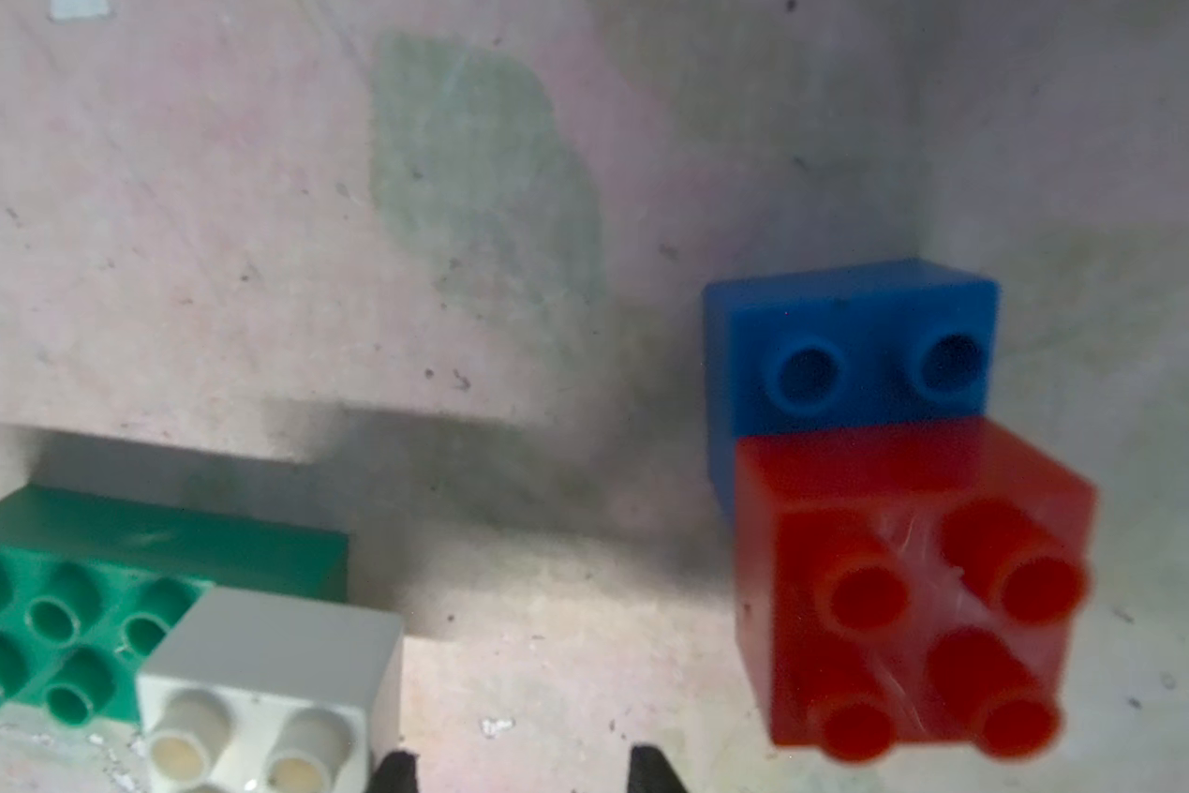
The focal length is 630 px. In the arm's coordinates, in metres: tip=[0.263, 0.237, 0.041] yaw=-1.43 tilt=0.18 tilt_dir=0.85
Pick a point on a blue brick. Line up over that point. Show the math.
Blue brick: pixel (865, 344)
Spot straight below the gripper: (523, 637)
Error right in the picture ≈ 0.043 m
Error up in the picture ≈ 0.061 m
Picture right, in the arm's axes = (cos(yaw), sin(yaw)) = (cos(-1.43), sin(-1.43)) = (0.140, -0.990)
Picture up, in the arm's axes = (-sin(yaw), cos(yaw)) = (0.990, 0.140)
Move = error right * picture right + error up * picture up = 0.043 * (0.140, -0.990) + 0.061 * (0.990, 0.140) = (0.066, -0.034) m
Target = tip + move = (0.263, 0.237) + (0.066, -0.034) = (0.329, 0.203) m
Length of the move = sqrt(0.066^2 + (-0.034)^2) = 0.074 m
Already lined up (within 0.02 m)? 0.074 >= 0.02, so no
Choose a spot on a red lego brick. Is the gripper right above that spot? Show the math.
Red lego brick: pixel (908, 531)
Spot straight below the gripper: (523, 637)
Error right in the picture ≈ 0.043 m
Error up in the picture ≈ 0.046 m
Picture right, in the arm's axes = (cos(yaw), sin(yaw)) = (cos(-1.43), sin(-1.43)) = (0.140, -0.990)
Picture up, in the arm's axes = (-sin(yaw), cos(yaw)) = (0.990, 0.140)
Move = error right * picture right + error up * picture up = 0.043 * (0.140, -0.990) + 0.046 * (0.990, 0.140) = (0.052, -0.036) m
Target = tip + move = (0.263, 0.237) + (0.052, -0.036) = (0.315, 0.201) m
Length of the move = sqrt(0.052^2 + (-0.036)^2) = 0.063 m
Lined up (within 0.02 m)? 0.063 >= 0.02, so no
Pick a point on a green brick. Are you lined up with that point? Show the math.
Green brick: pixel (78, 575)
Spot straight below the gripper: (523, 637)
Error right in the picture ≈ -0.072 m
Error up in the picture ≈ 0.021 m
Picture right, in the arm's axes = (cos(yaw), sin(yaw)) = (cos(-1.43), sin(-1.43)) = (0.140, -0.990)
Picture up, in the arm's axes = (-sin(yaw), cos(yaw)) = (0.990, 0.140)
Move = error right * picture right + error up * picture up = -0.072 * (0.140, -0.990) + 0.021 * (0.990, 0.140) = (0.011, 0.074) m
Target = tip + move = (0.263, 0.237) + (0.011, 0.074) = (0.274, 0.311) m
Length of the move = sqrt(0.011^2 + 0.074^2) = 0.075 m
Lined up (within 0.02 m)? 0.075 >= 0.02, so no
